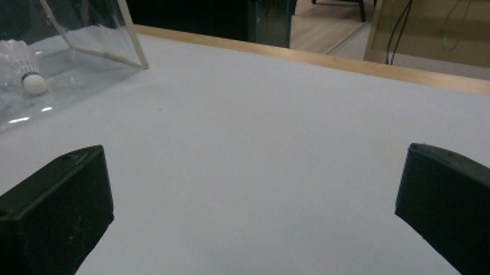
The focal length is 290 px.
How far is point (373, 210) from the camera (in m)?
0.21
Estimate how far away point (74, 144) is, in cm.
29.9
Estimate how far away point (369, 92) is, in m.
0.35
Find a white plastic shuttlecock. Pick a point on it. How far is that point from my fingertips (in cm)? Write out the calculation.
Where the fingertips would meet: pixel (255, 182), depth ≈ 11.2 cm
White plastic shuttlecock: pixel (12, 56), depth ≈ 45.6 cm
Ahead = object depth − fingertip depth = 45.6 − 11.2 = 34.4 cm
Right of the fingertips ≈ -35.8 cm
Down from the fingertips ≈ -17.4 cm
Total distance = √(ahead² + right² + down²) = √(34.4² + (-35.8)² + (-17.4)²) = 52.6 cm
